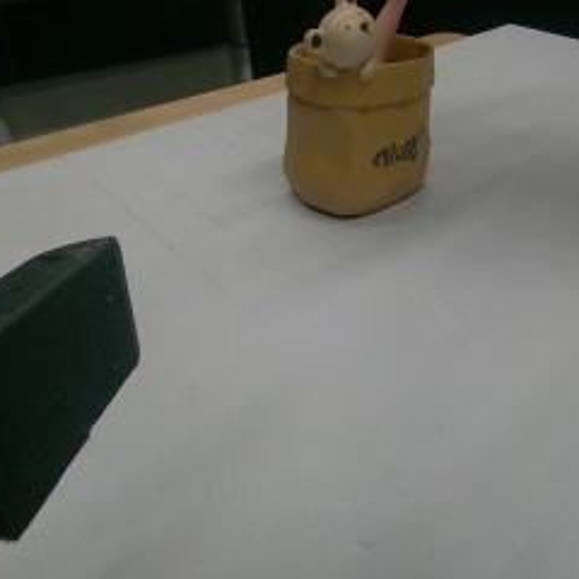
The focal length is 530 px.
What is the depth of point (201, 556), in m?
0.14
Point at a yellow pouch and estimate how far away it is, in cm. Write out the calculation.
Pixel: (358, 138)
Endpoints: (288, 124), (428, 128)
Apparent size = √((428 − 288)² + (128 − 124)²) = 140 px
True size ≈ 7.5 cm
Depth = focal length × true size ÷ apparent size = 530 × 7.5 ÷ 140 = 28.4 cm
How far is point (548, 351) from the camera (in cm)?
20.9
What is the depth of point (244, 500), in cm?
15.8
